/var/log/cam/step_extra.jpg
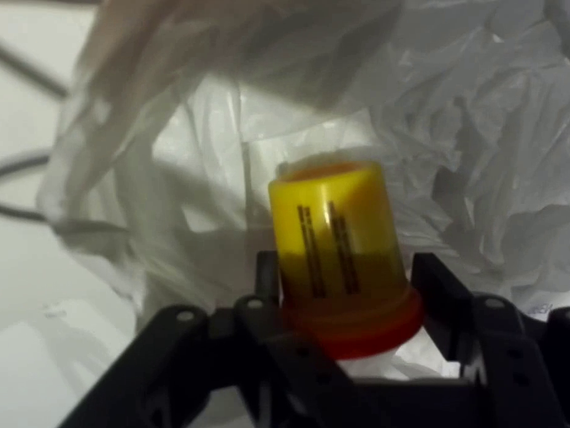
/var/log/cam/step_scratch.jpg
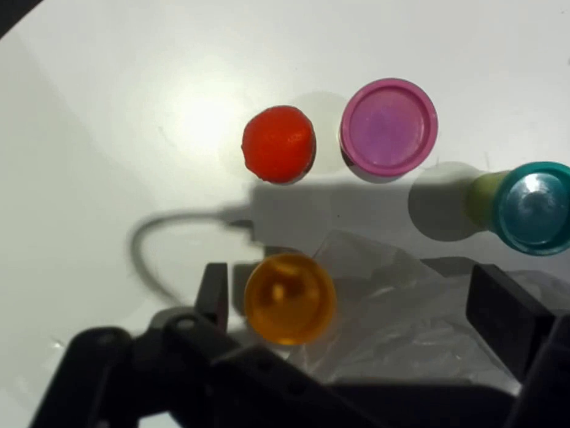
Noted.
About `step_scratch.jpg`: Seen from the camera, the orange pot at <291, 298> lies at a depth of 24.6 cm.
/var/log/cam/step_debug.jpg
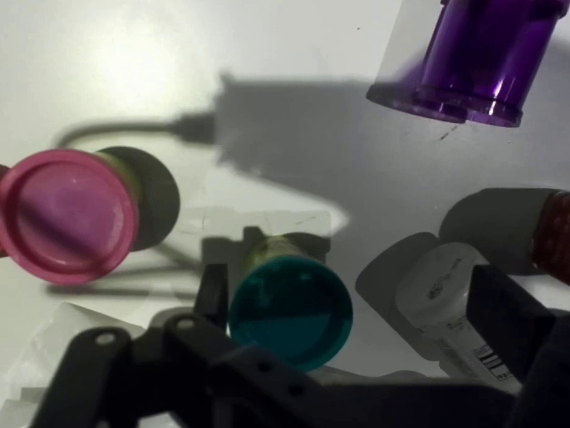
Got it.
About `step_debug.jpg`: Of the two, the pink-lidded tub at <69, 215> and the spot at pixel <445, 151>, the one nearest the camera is the pink-lidded tub at <69, 215>.
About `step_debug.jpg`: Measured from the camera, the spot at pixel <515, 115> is 18.7 cm away.
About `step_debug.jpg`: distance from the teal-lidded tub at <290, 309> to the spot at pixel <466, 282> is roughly 7.9 cm
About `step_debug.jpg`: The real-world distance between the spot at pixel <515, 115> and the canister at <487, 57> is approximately 2.6 cm.
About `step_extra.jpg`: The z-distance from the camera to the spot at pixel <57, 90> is 15.1 cm.
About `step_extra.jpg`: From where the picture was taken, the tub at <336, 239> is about 14.1 cm away.
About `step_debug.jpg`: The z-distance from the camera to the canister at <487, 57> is 18.2 cm.
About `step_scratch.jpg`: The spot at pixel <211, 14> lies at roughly 28.6 cm from the camera.
